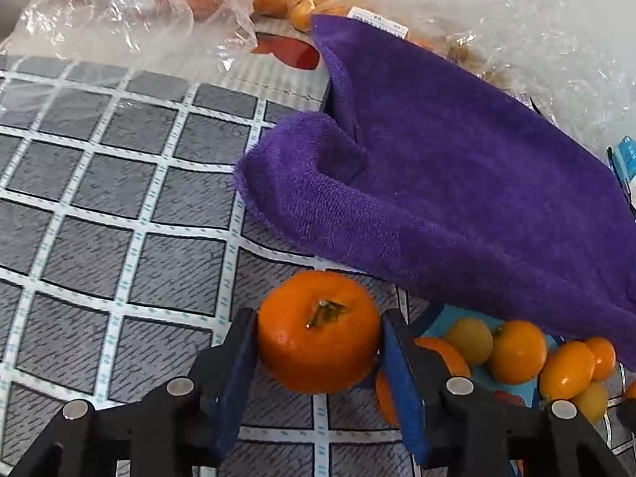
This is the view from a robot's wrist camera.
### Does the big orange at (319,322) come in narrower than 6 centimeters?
yes

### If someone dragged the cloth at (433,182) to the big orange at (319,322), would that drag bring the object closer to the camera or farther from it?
closer

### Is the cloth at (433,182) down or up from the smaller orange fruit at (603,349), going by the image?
up

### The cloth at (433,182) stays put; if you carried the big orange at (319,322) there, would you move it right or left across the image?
right

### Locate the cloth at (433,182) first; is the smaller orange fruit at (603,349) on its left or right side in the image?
right

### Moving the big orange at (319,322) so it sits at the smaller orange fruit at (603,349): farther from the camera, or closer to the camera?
farther

